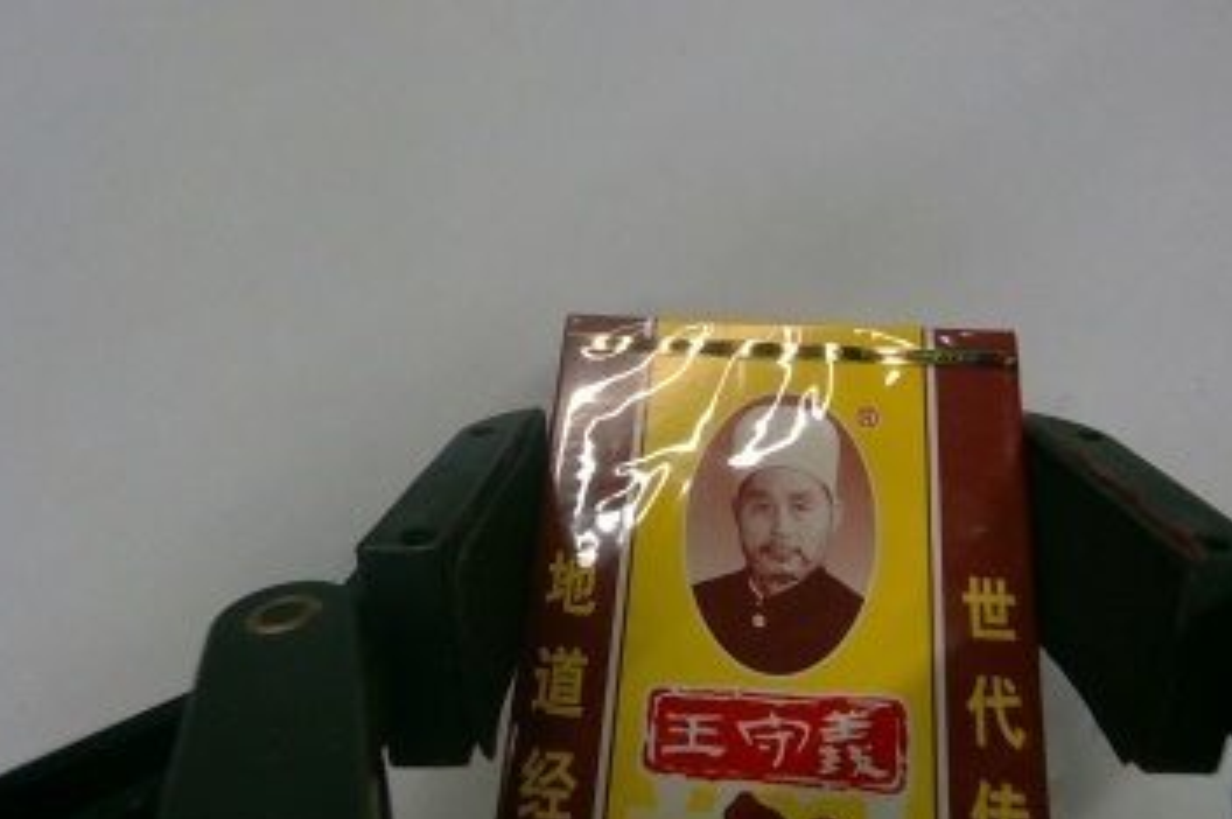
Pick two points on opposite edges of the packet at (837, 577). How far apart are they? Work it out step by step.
Real span ~ 5.1 cm
Edges: (533, 577), (1030, 577)
Apparent span = 1030 - 533 = 497 px
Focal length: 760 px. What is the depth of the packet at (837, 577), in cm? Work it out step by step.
Distance = focal length * real span / apparent span = 760 * 5.1 / 497 = 7.8 cm
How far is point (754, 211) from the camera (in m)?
0.132
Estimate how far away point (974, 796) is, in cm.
7.9
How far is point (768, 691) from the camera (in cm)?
8.4
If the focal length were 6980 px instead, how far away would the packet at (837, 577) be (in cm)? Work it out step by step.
Distance = focal length * real span / apparent span = 6980 * 5.1 / 497 = 71.6 cm
